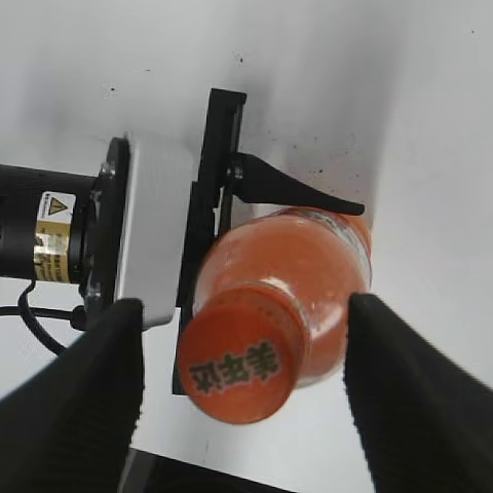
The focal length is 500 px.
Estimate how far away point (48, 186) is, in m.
0.242
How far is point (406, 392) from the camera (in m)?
0.082
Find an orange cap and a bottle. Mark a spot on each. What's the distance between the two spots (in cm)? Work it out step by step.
Orange cap: at (240, 351), depth: about 11.7 cm
Bottle: at (265, 334), depth: about 11.7 cm
Offset in the image plane: about 0.7 cm
Depth offset = 11.7 - 11.7 = 0.0 cm
Distance = sqrt(offset in the image plane^2 + depth offset^2) = sqrt(0.7^2 + 0.0^2) = 0.7 cm
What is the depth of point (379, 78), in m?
0.340
